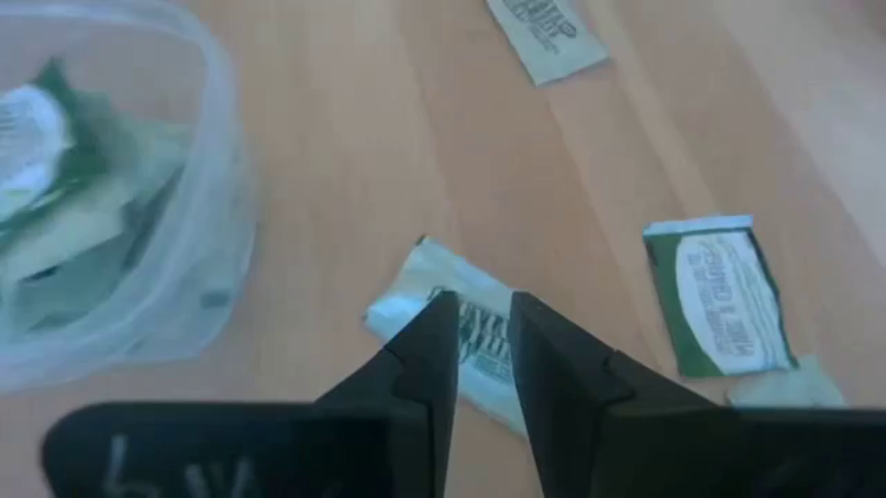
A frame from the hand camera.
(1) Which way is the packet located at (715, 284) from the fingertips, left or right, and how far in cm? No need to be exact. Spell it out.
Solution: eight centimetres right
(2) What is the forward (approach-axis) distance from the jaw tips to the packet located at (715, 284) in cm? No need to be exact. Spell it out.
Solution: four centimetres
